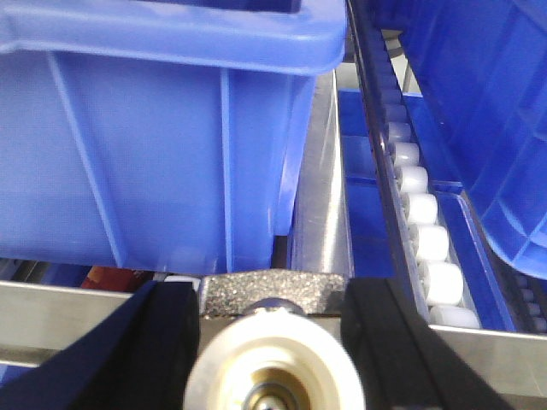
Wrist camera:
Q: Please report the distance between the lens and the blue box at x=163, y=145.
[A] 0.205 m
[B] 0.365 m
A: A
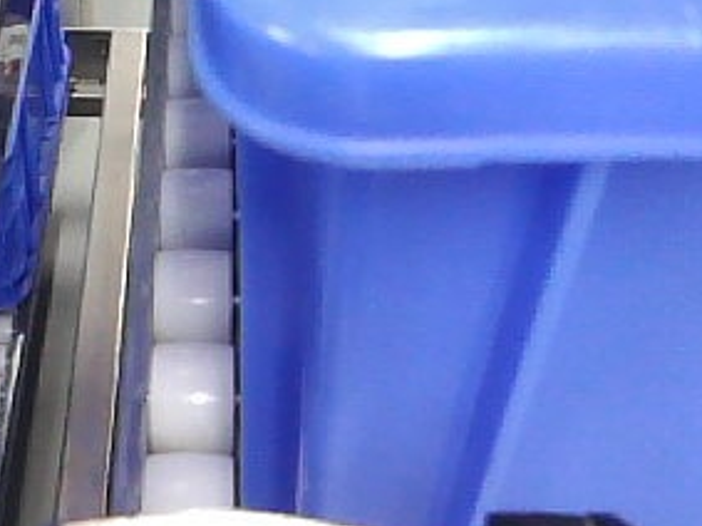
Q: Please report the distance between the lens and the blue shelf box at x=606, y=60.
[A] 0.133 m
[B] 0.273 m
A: A
